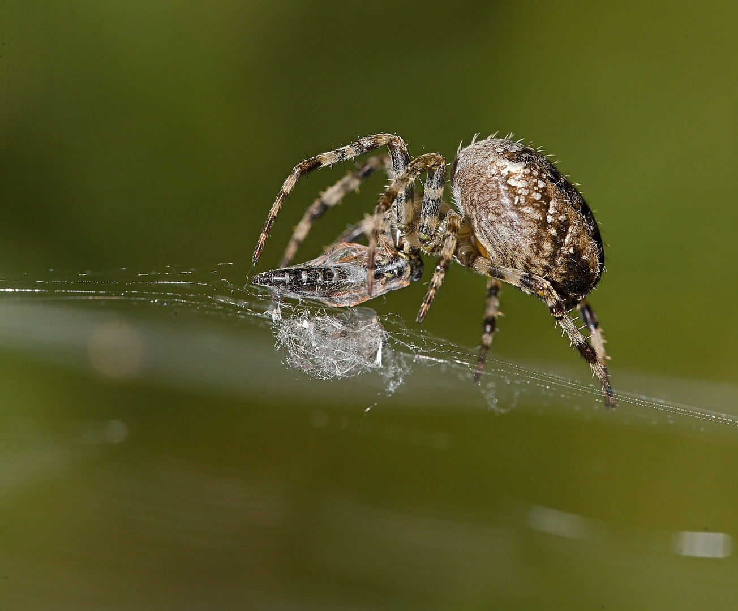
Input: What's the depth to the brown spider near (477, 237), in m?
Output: 0.047 m
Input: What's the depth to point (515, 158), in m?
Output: 0.045 m
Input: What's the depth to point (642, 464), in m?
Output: 0.058 m
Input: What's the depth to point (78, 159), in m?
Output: 0.061 m
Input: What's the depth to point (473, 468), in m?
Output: 0.057 m
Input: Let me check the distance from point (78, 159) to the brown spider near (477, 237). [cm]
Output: 3.8 cm
